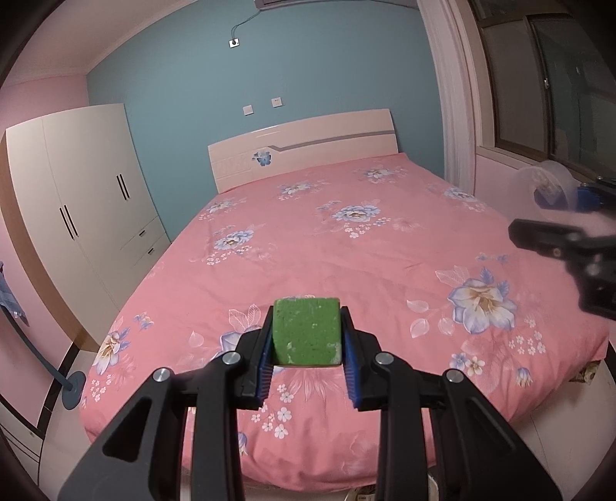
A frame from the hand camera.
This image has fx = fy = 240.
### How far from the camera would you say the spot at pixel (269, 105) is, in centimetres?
I'd estimate 184.1 centimetres.

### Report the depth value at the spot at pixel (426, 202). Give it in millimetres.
1051 millimetres.

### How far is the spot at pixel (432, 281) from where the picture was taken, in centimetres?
Roughly 60.0 centimetres.

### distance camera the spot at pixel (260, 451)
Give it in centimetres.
32.5 centimetres or so.

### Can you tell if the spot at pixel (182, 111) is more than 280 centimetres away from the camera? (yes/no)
no

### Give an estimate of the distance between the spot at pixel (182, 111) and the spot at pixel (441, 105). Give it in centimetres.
Estimated: 255.6 centimetres.

